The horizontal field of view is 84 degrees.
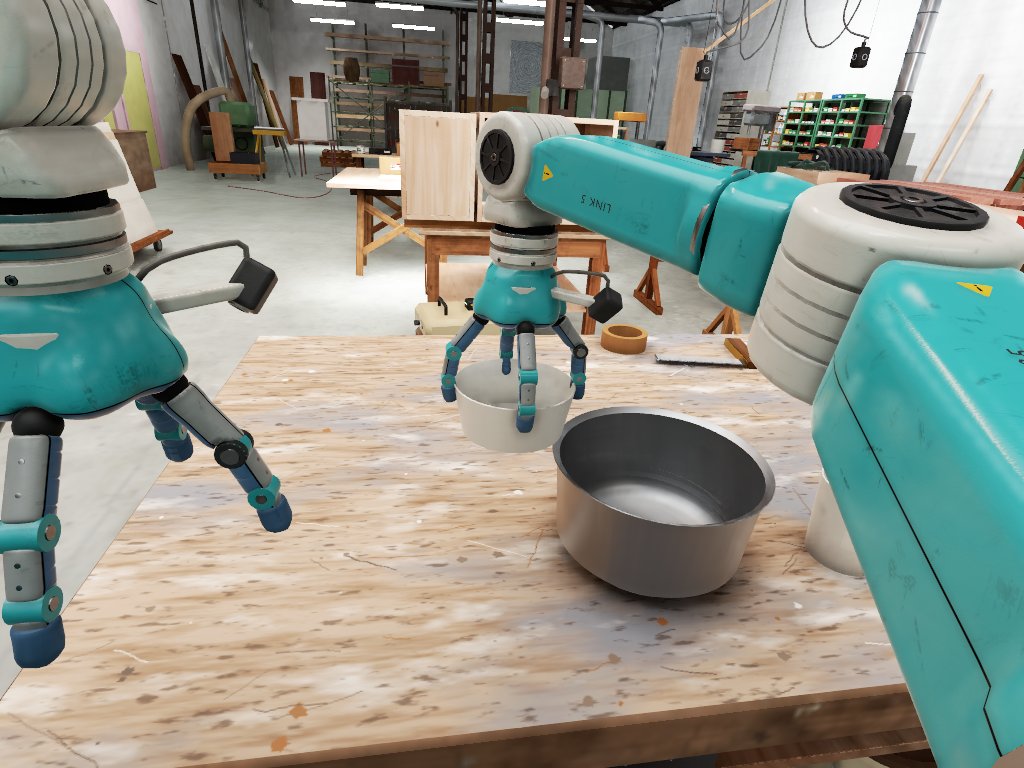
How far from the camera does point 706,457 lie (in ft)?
2.294

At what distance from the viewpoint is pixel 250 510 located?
0.683m

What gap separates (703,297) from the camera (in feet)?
16.070

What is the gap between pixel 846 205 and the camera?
24.8cm

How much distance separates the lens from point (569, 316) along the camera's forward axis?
4.217 meters

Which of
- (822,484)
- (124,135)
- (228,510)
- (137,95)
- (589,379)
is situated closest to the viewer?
(822,484)

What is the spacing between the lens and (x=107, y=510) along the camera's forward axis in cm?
196.5

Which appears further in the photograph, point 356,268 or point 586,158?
point 356,268

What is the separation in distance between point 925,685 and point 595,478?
1.976 feet

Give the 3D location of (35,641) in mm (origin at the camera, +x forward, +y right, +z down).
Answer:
(216, -182, 99)

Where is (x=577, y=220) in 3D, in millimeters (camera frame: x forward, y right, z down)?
(407, 47, -118)

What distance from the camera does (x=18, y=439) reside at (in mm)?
217

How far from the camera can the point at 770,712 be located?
492 millimetres

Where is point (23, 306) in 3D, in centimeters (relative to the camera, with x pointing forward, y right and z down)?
(21.2, -18.4, -2.9)

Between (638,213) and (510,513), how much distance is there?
44.3 centimetres

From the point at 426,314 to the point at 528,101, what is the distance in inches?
916.75

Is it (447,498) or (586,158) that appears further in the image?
(447,498)

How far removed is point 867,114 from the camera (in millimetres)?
9911

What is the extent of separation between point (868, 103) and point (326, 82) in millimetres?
19211

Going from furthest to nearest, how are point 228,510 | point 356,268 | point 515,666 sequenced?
point 356,268, point 228,510, point 515,666

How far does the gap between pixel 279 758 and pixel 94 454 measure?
2377 mm

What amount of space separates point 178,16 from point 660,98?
13.655m
